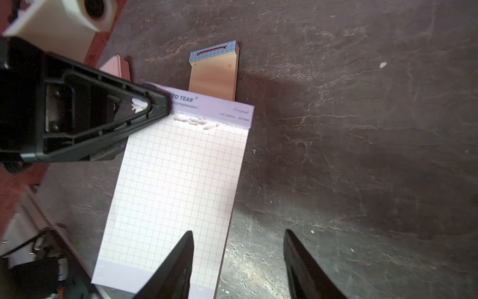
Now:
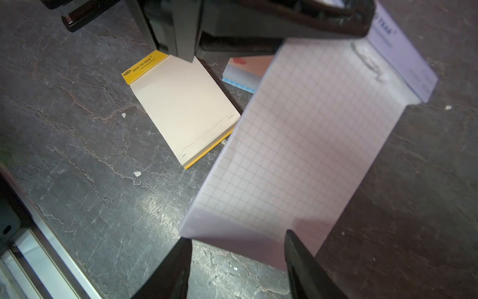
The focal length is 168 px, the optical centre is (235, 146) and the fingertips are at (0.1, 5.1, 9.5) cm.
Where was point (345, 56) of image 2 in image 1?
[174, 124]
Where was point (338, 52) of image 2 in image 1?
[168, 125]
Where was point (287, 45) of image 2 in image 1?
[130, 138]
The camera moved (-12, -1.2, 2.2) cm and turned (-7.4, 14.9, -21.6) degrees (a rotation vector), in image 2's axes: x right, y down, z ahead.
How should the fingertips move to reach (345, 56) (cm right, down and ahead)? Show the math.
In image 1: (174, 124)
Lens distortion: small
Without the rotation = (174, 124) rotated by (7.4, -14.9, 21.6) degrees = (136, 63)
Parallax in x = 136 − 345 = -209 px
Pixels from centre = 136 − 235 = -99 px
Depth = (focal length × move right − pixels from centre × move ahead) / parallax = (168 × (-12) − (-99) × 2.2) / (-209) = (-2016 − (-217.8)) / (-209) = -1798.2 / (-209) = 8.6 cm
Right of the camera ≈ 5.7 cm
Down from the camera ≈ -4.3 cm
Offset = (right, down, depth) − fingertips = (5.7, -4.3, 8.6) − (0.1, 5.1, 9.5) = (5.6, -9.4, -0.9) cm
Is that point where the fingertips would close? no
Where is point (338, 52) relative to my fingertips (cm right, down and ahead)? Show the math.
In image 1: (168, 125)
Lens distortion: small
Without the rotation = (168, 125) rotated by (7.4, -14.9, 21.6) degrees = (128, 61)
Parallax in x = 128 − 338 = -210 px
Pixels from centre = 128 − 235 = -107 px
Depth = (focal length × move right − pixels from centre × move ahead) / parallax = (168 × (-12) − (-107) × 2.2) / (-210) = (-2016 − (-235.4)) / (-210) = -1780.6 / (-210) = 8.5 cm
Right of the camera ≈ 5.2 cm
Down from the camera ≈ -4.4 cm
Offset = (right, down, depth) − fingertips = (5.2, -4.4, 8.5) − (0.1, 5.1, 9.5) = (5.1, -9.5, -1.0) cm
Is that point where the fingertips would close? no
